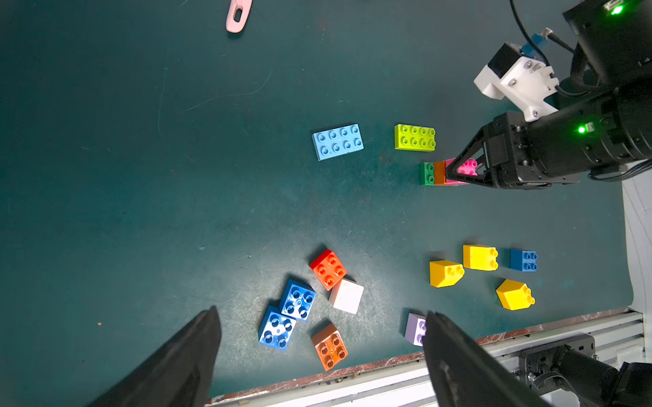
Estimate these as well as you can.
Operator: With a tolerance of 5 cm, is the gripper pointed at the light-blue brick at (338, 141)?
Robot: yep
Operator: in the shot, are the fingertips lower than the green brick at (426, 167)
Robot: yep
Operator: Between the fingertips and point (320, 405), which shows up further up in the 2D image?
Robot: the fingertips
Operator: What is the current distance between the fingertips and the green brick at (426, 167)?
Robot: about 28.8 cm
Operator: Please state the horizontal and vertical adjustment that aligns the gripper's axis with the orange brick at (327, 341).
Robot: right by 0.5 cm and down by 17.4 cm
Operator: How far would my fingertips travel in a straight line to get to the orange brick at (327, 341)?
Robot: about 20.4 cm
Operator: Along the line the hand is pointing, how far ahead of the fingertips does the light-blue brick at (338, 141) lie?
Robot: about 22.3 cm
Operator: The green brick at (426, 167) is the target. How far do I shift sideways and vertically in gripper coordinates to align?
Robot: right by 14.8 cm and down by 2.2 cm
